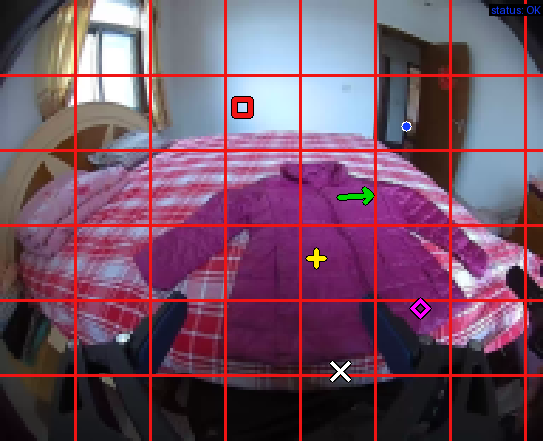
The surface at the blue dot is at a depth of 334.7cm.
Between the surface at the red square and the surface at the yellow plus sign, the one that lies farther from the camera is the surface at the red square.
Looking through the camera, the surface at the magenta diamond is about 28.1cm away.
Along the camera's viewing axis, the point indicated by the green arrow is 52.7cm out.
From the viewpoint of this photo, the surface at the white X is 25.5cm away.
